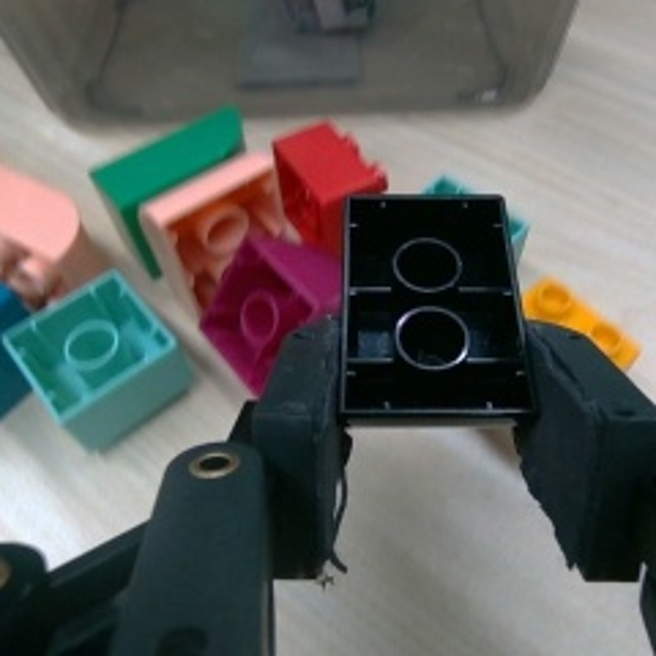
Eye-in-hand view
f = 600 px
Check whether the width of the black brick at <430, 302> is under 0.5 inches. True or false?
False.
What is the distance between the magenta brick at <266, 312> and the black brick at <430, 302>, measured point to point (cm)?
7.1 centimetres.
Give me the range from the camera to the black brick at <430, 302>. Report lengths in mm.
97 millimetres.
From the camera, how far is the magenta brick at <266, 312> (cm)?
15.7 centimetres.
